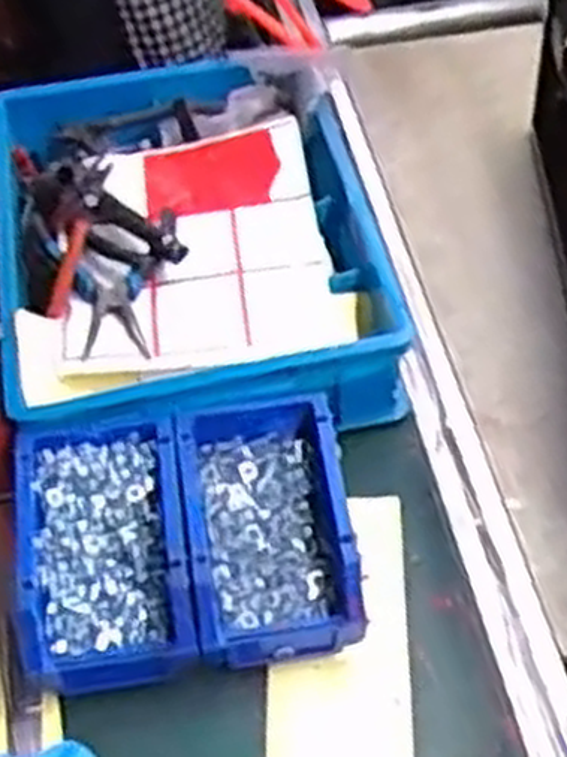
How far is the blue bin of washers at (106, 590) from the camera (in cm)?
74.7
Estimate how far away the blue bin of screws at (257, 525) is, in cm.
75.7
